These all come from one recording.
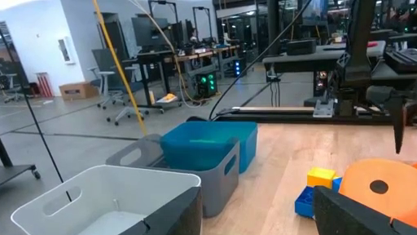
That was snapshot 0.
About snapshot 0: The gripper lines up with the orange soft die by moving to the right.
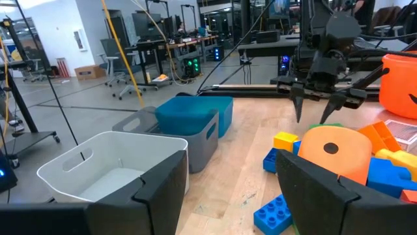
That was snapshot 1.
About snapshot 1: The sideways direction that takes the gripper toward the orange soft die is right.
